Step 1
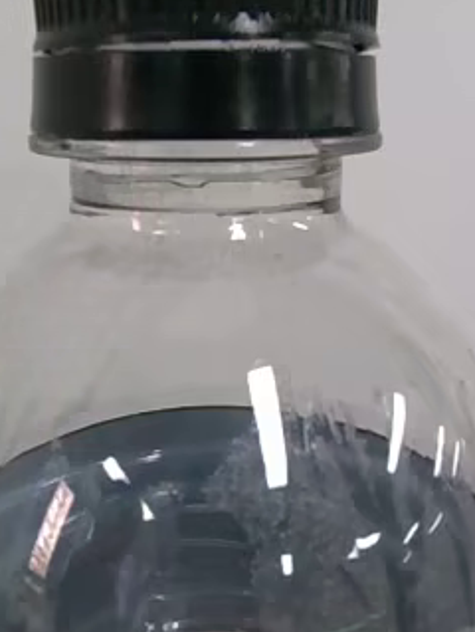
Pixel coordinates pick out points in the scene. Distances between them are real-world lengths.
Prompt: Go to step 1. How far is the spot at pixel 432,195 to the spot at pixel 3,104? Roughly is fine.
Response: about 0.12 m

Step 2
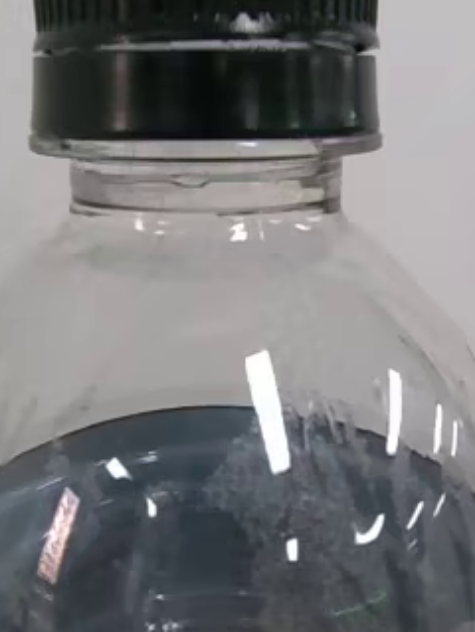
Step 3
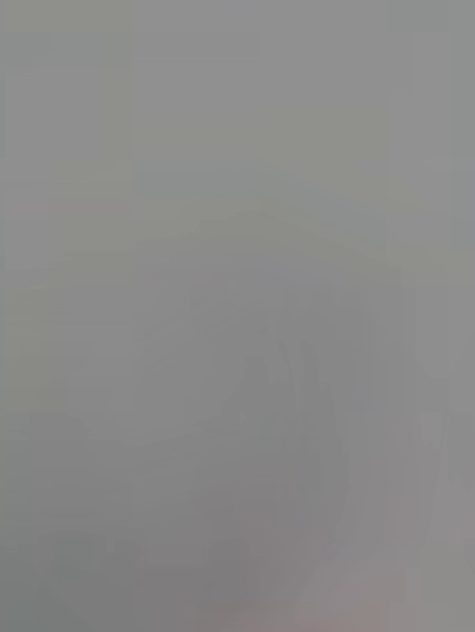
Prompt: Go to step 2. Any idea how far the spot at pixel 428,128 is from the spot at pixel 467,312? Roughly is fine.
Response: about 0.06 m

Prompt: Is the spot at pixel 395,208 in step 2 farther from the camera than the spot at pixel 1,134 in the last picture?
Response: no

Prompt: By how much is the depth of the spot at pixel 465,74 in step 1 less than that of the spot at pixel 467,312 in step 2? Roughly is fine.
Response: 0.04 m

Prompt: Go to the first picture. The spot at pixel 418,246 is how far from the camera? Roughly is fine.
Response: about 0.23 m

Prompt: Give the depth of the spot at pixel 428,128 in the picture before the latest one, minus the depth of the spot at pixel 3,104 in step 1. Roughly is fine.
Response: 0.06 m

